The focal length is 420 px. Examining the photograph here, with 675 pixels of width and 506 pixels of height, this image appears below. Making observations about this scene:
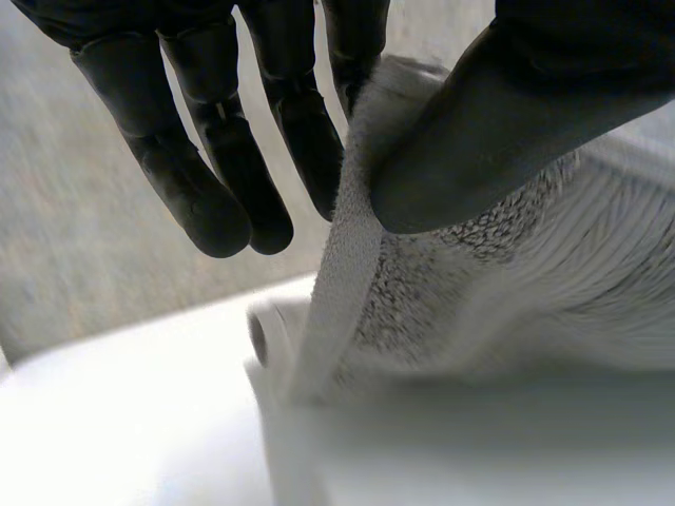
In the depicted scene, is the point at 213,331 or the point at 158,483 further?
the point at 213,331

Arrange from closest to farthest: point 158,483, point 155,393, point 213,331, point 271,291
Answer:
point 158,483 < point 155,393 < point 213,331 < point 271,291

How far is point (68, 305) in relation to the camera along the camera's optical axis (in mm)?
583

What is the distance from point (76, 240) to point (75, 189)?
7.1 centimetres

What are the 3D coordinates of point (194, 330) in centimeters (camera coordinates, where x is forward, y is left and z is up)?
(55.9, 19.5, -10.0)

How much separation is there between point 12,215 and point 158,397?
0.344m

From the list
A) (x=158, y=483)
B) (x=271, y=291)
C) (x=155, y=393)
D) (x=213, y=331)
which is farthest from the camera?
(x=271, y=291)

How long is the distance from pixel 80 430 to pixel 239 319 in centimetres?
22.3

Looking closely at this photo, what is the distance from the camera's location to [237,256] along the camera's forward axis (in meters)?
0.650

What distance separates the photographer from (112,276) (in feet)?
1.955

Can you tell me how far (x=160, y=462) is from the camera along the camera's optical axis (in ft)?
1.041

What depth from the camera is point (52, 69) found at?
1.733 ft

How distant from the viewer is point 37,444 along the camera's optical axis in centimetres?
37.1

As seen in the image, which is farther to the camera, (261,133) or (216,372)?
(261,133)

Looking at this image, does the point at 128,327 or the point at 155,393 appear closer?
the point at 155,393

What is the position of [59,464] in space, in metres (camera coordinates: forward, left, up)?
(0.337, 0.229, -0.171)

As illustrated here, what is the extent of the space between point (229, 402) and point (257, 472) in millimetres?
101

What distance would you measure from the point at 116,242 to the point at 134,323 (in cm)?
12.3

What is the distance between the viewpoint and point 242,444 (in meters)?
0.320

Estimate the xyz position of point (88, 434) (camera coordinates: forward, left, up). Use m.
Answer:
(0.369, 0.225, -0.161)

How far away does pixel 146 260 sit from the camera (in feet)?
1.992

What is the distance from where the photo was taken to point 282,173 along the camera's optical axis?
65.0cm

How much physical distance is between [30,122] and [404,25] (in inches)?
22.07
